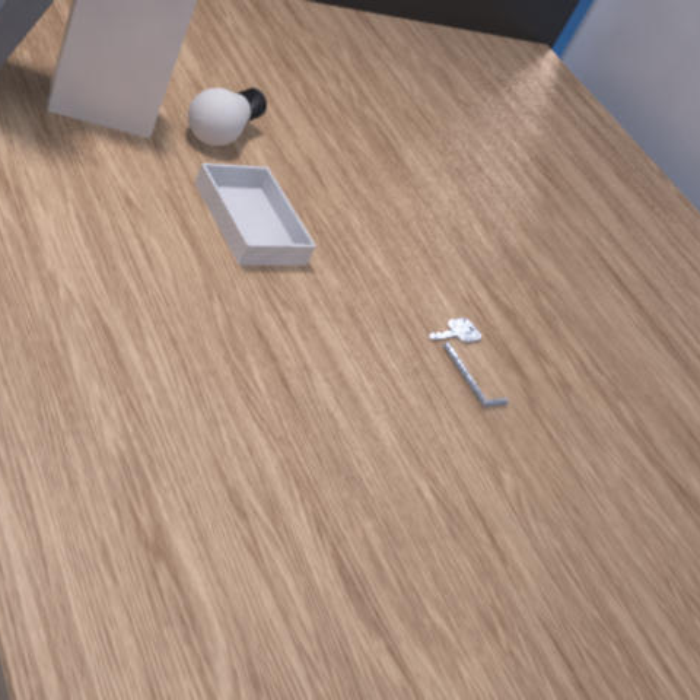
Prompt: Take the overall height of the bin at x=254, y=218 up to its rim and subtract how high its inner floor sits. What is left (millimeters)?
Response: 17 mm.

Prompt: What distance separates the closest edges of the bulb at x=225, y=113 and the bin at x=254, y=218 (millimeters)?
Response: 35 mm.

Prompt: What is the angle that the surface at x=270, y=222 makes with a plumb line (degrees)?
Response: 89°.

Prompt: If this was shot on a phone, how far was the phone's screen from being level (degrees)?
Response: 53°.

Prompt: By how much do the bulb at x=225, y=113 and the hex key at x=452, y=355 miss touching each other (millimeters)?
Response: 241 mm.

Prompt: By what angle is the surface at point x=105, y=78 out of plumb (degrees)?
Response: 0°.

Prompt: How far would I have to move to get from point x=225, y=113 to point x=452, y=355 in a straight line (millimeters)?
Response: 264 mm.

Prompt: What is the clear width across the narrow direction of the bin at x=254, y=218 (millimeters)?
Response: 55 mm.

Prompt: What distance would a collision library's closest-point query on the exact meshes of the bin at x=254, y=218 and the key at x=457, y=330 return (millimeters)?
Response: 107 mm.

